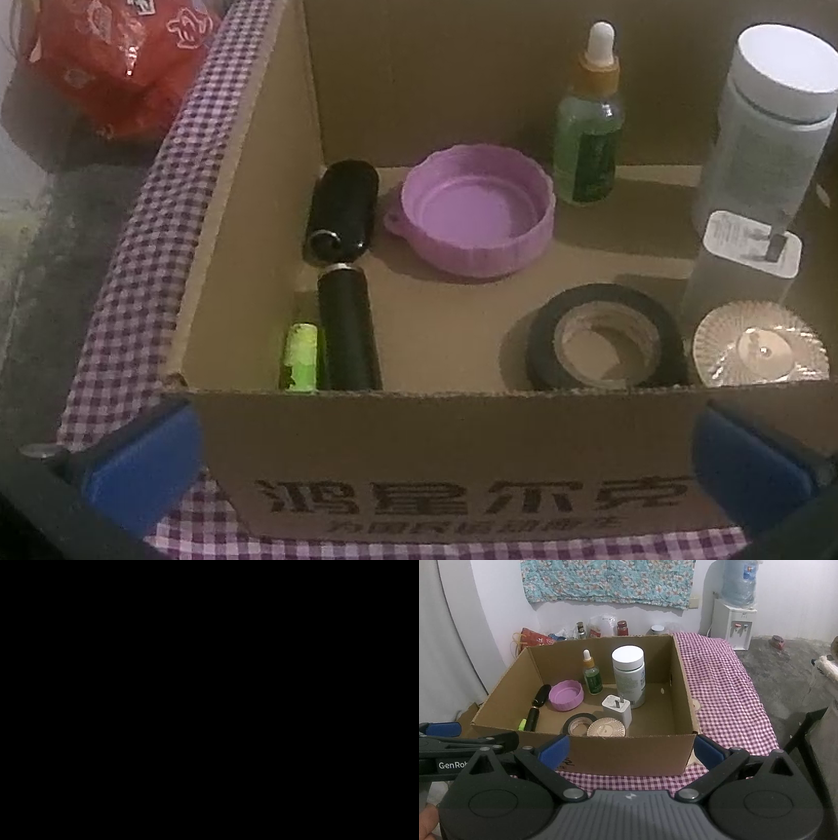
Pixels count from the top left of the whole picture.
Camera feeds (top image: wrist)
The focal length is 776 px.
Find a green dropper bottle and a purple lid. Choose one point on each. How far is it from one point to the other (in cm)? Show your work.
Green dropper bottle: pixel (590, 132), depth: about 41.0 cm
Purple lid: pixel (477, 209), depth: about 42.5 cm
Offset across the image: about 7.3 cm
Depth offset = 42.5 - 41.0 = 1.5 cm
Straight-line distance = sqrt(offset across the image^2 + depth offset^2) = sqrt(7.3^2 + 1.5^2) = 7.5 cm
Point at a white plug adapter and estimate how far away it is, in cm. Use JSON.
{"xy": [744, 261], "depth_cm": 35.1}
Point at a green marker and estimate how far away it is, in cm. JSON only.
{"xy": [300, 355], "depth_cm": 36.2}
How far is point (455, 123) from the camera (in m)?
0.435
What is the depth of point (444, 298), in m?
0.406
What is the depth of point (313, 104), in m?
0.428
